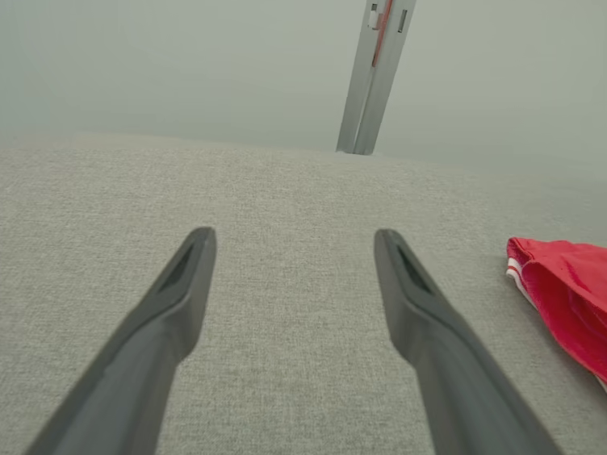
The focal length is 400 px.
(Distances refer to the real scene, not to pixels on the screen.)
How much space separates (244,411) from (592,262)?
0.796 ft

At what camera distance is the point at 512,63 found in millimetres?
702

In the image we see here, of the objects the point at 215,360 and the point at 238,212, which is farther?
the point at 238,212

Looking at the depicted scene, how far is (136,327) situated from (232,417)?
0.13 metres

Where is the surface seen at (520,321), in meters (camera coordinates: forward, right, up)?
(0.256, 0.138, -0.060)

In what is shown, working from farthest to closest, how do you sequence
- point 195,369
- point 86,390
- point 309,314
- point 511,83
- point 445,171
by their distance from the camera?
point 511,83 > point 445,171 > point 309,314 > point 195,369 > point 86,390

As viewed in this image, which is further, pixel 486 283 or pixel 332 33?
pixel 332 33

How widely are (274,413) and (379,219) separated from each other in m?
0.19

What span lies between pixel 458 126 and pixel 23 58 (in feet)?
2.58

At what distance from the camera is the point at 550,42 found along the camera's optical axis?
68.6 cm

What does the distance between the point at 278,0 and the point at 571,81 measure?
21.89 inches

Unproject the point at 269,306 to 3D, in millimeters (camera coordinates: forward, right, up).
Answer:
(234, -20, -47)

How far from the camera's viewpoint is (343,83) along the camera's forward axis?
69.4 centimetres

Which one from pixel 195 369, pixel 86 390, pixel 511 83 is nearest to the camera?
pixel 86 390

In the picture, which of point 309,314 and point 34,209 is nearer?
point 309,314

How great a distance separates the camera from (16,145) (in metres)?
0.36

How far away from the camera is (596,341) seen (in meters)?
0.23

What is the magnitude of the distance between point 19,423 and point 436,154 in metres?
0.77

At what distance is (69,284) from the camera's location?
0.737 feet

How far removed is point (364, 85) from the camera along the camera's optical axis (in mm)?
702

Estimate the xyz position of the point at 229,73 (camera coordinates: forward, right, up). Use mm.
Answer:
(665, -127, 268)

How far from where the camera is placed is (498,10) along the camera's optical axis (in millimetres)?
649

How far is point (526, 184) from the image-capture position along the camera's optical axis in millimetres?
447
